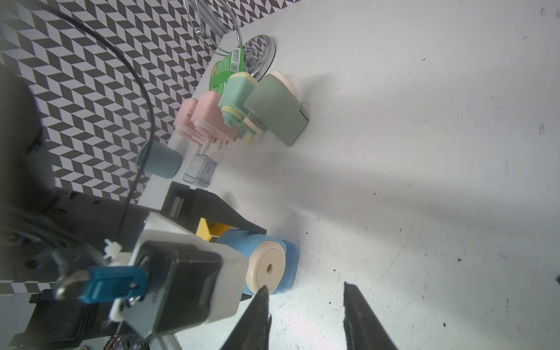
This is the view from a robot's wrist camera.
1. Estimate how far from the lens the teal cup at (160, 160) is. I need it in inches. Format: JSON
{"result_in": 18.8}
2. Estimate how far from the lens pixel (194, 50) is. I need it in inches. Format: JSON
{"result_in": 27.5}
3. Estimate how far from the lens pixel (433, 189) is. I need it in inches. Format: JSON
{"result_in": 7.6}
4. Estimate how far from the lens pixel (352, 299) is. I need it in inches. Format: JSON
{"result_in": 3.2}
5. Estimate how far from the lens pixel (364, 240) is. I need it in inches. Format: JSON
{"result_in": 8.1}
